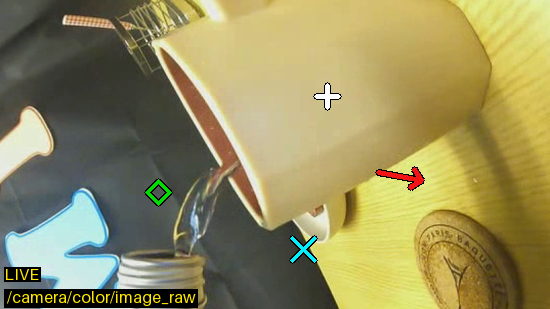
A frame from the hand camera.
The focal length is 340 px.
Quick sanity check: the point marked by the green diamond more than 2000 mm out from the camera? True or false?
False.

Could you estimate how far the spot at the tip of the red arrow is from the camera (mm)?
Looks like 195 mm.

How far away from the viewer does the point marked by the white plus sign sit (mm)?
I'd estimate 82 mm.

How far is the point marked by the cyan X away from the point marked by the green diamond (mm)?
Roughly 320 mm in a straight line.

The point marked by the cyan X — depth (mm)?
It's about 616 mm away.

